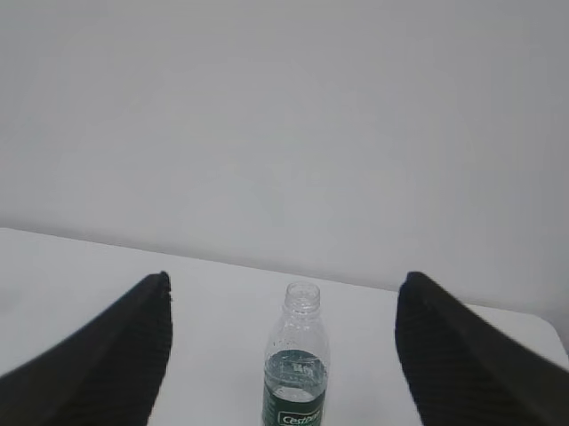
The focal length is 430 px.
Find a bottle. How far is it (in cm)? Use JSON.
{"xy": [297, 354], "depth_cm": 37.9}
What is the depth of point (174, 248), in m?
0.708
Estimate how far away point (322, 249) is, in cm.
65.3
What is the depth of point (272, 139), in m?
0.586
